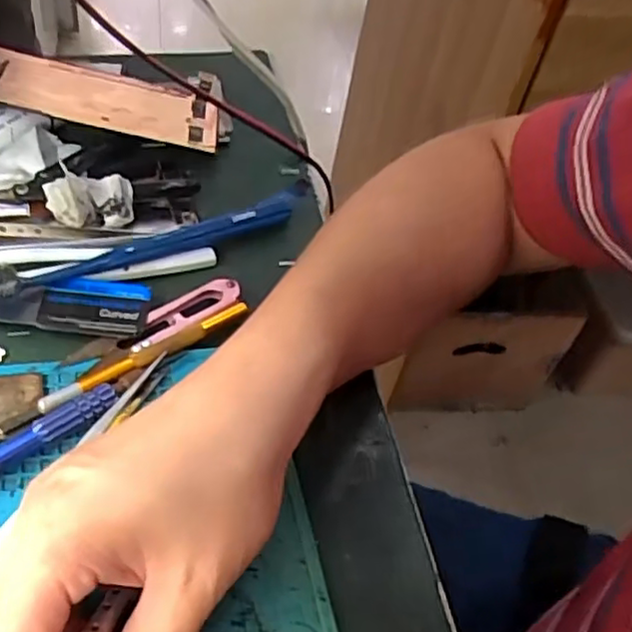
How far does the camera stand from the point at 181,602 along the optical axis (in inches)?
7.50

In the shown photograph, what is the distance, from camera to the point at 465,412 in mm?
1325

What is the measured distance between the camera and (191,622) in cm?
19.4

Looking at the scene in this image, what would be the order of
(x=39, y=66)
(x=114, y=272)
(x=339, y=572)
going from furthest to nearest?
(x=39, y=66)
(x=114, y=272)
(x=339, y=572)

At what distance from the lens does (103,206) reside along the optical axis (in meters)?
0.37

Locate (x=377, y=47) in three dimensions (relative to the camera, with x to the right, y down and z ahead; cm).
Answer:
(7.9, -40.5, 111.0)

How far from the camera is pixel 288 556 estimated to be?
0.26 meters

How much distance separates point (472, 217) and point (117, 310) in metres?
0.17

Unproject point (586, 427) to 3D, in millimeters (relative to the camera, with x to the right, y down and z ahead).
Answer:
(484, 216, 1358)

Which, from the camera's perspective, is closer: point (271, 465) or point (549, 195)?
point (271, 465)

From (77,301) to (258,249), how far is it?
10.9cm

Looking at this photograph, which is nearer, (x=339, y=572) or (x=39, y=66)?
(x=339, y=572)

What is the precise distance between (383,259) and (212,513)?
144mm

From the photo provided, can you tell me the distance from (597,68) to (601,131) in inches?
24.50

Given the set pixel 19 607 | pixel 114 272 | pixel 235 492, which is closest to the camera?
pixel 19 607

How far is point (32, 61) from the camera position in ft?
1.43

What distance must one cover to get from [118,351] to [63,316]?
0.117ft

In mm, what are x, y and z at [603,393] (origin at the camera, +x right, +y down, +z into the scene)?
(509, 153, 1359)

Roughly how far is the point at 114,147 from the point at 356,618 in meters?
0.32

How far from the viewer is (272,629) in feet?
0.78

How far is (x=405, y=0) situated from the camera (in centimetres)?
105.9

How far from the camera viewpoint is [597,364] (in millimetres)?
1305

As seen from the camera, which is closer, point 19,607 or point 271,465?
point 19,607
